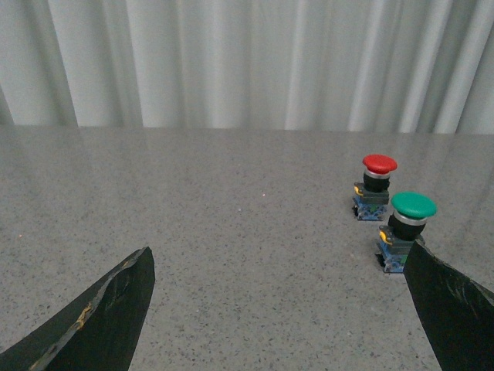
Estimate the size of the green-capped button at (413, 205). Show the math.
Physical size ≈ 3.5 cm
Endpoints: (393, 205), (434, 205)
Apparent size = 434 - 393 = 41 px
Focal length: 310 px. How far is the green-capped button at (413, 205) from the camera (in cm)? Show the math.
Distance from the camera = focal length * physical size / apparent size = 310 * 3.5 / 41 = 26.5 cm
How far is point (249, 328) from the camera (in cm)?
24.5
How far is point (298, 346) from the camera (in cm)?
23.2
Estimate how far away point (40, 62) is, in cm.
65.0
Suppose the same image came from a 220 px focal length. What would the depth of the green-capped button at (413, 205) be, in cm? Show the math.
Distance from the camera = focal length * physical size / apparent size = 220 * 3.5 / 41 = 18.8 cm
